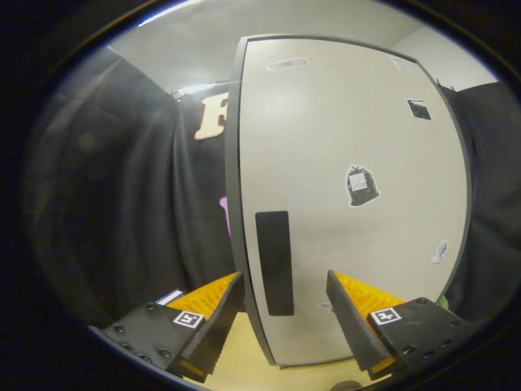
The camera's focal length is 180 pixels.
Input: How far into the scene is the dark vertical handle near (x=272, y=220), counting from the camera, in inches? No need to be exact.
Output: Roughly 7 in
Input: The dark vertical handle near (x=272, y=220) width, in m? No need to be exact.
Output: Roughly 0.03 m
